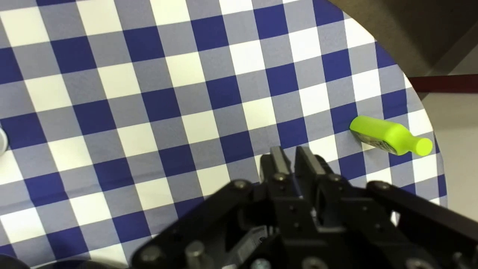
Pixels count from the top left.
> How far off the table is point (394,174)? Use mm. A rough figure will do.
0 mm
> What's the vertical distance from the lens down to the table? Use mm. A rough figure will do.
385 mm
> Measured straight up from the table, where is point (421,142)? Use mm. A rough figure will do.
116 mm
